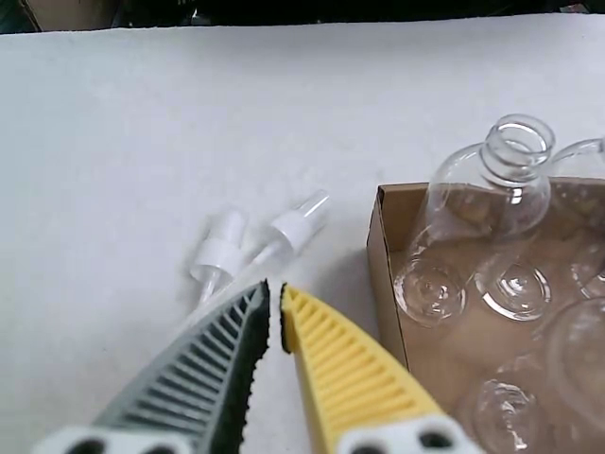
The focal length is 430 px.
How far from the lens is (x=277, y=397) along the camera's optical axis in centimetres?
19.9

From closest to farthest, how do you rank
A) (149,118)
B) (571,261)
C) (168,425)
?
(168,425) < (571,261) < (149,118)

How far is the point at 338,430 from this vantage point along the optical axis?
8.2 cm

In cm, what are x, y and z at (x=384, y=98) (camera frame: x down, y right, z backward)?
(-10.3, 6.4, -34.2)

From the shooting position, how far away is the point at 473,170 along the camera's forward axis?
164 millimetres

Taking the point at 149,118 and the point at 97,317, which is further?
the point at 149,118

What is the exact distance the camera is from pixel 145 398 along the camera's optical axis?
0.086 meters

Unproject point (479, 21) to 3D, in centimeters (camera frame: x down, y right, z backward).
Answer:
(-19.7, 16.8, -41.0)

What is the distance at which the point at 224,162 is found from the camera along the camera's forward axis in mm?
294

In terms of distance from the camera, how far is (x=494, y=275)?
23.7 cm

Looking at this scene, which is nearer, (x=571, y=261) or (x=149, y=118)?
(x=571, y=261)

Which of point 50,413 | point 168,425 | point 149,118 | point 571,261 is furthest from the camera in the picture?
point 149,118

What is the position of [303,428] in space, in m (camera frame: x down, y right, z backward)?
(0.090, 0.000, -0.193)

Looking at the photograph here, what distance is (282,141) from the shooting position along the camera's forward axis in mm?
308

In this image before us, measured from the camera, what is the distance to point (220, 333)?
10.7 centimetres

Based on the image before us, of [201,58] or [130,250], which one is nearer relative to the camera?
[130,250]

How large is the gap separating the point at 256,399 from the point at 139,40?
13.02 inches

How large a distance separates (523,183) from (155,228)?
0.651ft

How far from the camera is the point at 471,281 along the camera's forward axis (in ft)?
0.768

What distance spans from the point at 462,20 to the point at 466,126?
0.152 m

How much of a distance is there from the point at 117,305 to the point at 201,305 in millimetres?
45

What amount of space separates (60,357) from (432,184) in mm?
195

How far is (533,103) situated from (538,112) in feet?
0.035
